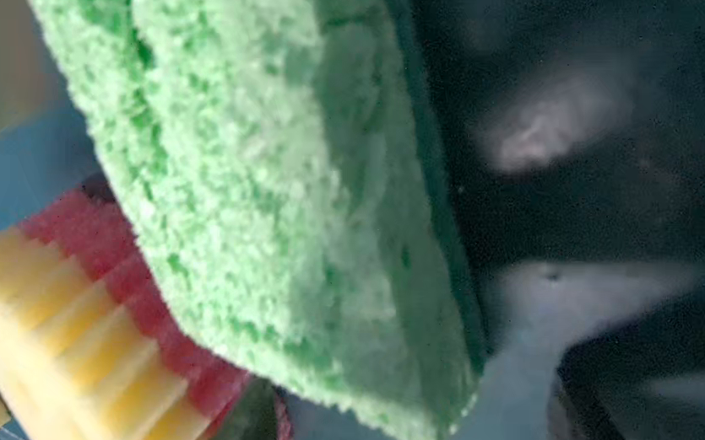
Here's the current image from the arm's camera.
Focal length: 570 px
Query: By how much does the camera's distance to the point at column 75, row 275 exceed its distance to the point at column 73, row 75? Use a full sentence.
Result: Relative to the camera, the point at column 75, row 275 is deeper than the point at column 73, row 75 by 2.2 inches.
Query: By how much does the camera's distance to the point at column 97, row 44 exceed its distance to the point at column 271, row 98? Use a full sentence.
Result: Relative to the camera, the point at column 97, row 44 is deeper than the point at column 271, row 98 by 0.8 inches.
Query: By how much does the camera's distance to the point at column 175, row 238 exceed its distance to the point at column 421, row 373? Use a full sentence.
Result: Relative to the camera, the point at column 175, row 238 is deeper than the point at column 421, row 373 by 0.8 inches.
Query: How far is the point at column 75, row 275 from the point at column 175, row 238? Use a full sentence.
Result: The straight-line distance between the point at column 75, row 275 and the point at column 175, row 238 is 2.5 inches.
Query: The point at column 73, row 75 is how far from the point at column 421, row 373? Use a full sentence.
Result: distance from the point at column 421, row 373 to the point at column 73, row 75 is roughly 3.0 inches
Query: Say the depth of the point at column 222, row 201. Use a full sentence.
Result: Looking through the camera, the point at column 222, row 201 is about 3.6 inches away.
